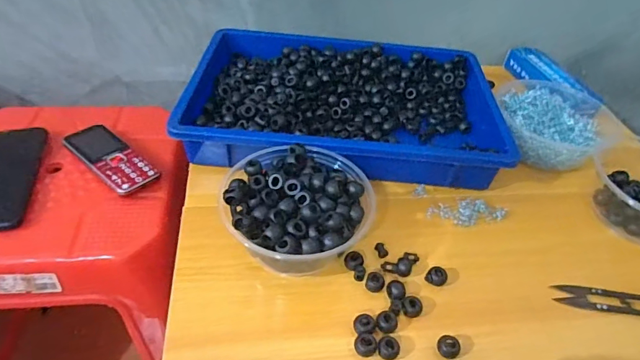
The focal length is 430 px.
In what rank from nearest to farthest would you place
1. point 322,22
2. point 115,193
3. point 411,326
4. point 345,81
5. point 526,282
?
point 411,326 < point 526,282 < point 115,193 < point 345,81 < point 322,22

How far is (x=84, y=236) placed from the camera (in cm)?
45.0

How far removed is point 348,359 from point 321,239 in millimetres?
95

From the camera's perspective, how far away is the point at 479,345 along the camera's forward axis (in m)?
0.358

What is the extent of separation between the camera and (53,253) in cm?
43.5

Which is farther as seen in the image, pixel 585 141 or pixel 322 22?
pixel 322 22

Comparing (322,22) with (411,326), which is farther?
(322,22)

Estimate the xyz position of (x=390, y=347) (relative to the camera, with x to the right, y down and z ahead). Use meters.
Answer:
(0.055, 0.131, 0.339)

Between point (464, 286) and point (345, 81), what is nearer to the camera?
point (464, 286)

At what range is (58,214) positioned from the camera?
0.464 meters

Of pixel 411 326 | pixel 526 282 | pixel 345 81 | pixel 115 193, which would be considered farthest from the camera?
pixel 345 81

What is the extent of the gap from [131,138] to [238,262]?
264 mm

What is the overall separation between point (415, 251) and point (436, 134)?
18.9 centimetres

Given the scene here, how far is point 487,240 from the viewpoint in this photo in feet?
1.435

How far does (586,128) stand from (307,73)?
14.07 inches

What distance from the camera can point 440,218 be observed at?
455 mm

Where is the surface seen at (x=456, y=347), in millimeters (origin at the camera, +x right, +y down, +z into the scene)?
(108, 133, 345)

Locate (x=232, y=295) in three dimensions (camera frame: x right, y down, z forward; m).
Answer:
(-0.074, 0.098, 0.370)

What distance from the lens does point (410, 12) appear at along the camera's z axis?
2.145 feet

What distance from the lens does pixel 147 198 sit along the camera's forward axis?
49.1cm

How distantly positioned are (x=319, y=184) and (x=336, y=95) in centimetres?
20.0

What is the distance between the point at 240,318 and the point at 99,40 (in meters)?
0.478

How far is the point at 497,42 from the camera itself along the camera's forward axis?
0.711 meters
